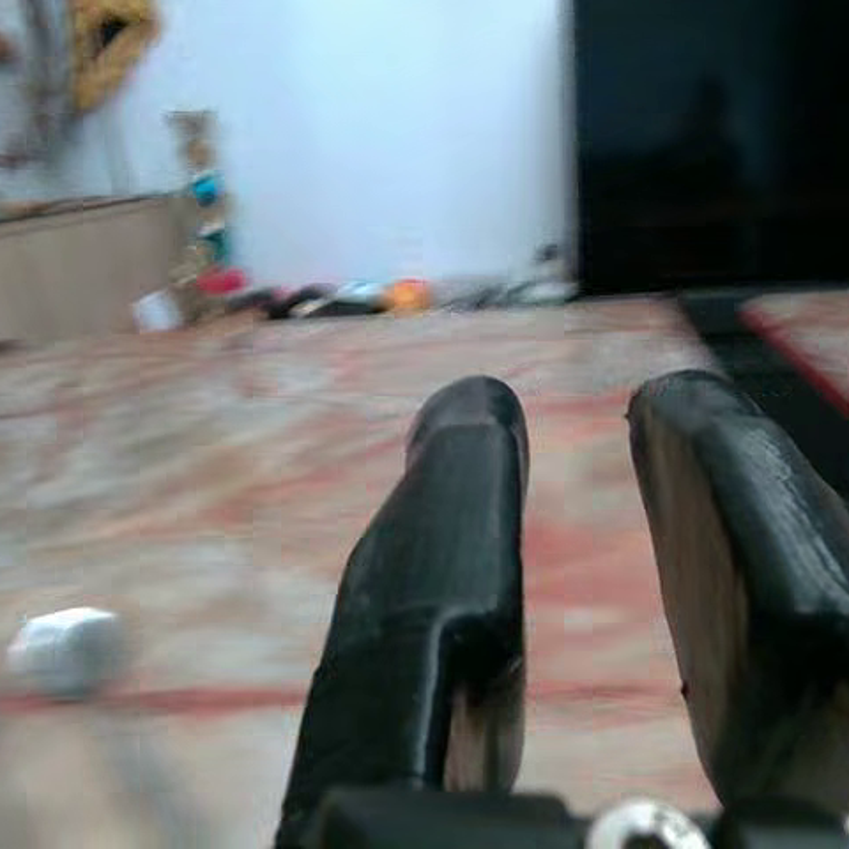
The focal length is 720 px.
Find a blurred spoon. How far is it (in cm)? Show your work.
Pixel: (71, 650)
Edges: (68, 609), (68, 699)
Span in the image = 699 - 609 = 90 px
Physical span ≈ 3.6 cm
Depth = focal length * physical span / span in the image = 720 * 3.6 / 90 = 28.8 cm
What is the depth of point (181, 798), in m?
0.238
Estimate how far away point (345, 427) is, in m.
0.574
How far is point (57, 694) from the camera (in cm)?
28.8
